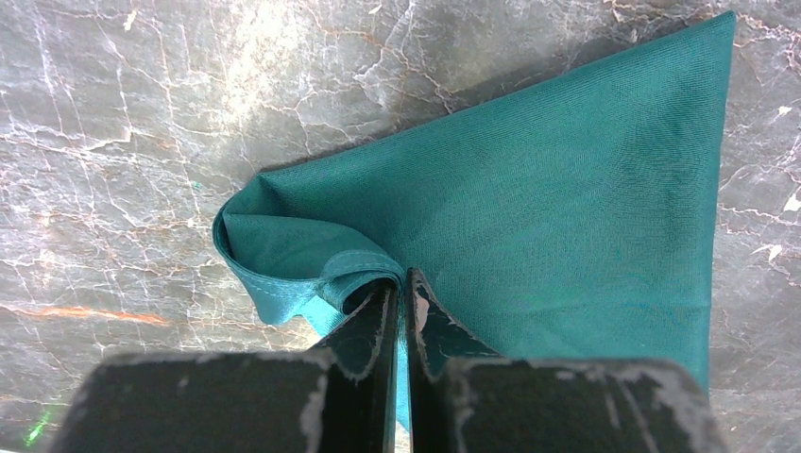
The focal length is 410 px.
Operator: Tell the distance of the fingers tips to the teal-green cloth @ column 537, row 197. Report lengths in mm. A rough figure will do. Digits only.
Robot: 59
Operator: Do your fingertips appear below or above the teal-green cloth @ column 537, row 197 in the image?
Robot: below
